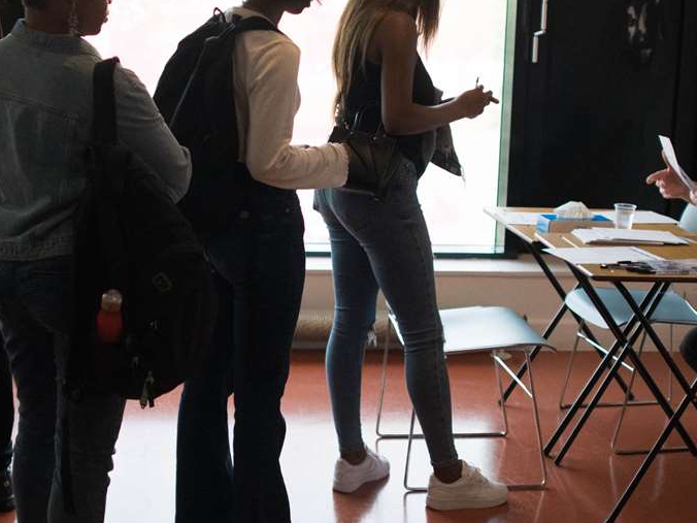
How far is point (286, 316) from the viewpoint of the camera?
2783 millimetres

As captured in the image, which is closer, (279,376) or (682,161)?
(279,376)

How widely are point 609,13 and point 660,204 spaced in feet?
2.62

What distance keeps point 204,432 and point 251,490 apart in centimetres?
17

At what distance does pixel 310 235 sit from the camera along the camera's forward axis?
5530 mm

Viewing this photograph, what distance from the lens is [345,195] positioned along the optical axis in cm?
315

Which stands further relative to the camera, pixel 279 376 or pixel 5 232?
pixel 279 376

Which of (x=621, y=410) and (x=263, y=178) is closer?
(x=263, y=178)

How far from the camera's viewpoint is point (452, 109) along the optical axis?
120 inches

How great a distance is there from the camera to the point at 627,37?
5.20 m

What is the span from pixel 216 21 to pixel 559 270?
2909mm

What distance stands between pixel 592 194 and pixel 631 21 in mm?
696

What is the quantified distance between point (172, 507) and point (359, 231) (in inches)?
36.6

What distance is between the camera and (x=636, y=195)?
5317 mm

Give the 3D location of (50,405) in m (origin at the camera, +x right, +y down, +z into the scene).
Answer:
(-0.57, 0.27, 2.44)

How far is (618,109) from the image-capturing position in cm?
526

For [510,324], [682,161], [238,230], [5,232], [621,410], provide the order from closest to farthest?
[5,232], [238,230], [510,324], [621,410], [682,161]

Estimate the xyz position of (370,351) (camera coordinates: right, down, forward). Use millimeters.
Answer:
(85, 355, 5166)

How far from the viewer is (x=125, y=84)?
218 cm

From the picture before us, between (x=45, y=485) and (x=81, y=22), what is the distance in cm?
92

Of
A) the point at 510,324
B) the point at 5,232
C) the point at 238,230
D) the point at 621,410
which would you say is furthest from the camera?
the point at 621,410

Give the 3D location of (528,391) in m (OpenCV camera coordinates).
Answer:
(0.63, 0.46, 4.63)

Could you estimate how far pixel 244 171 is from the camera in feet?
8.67
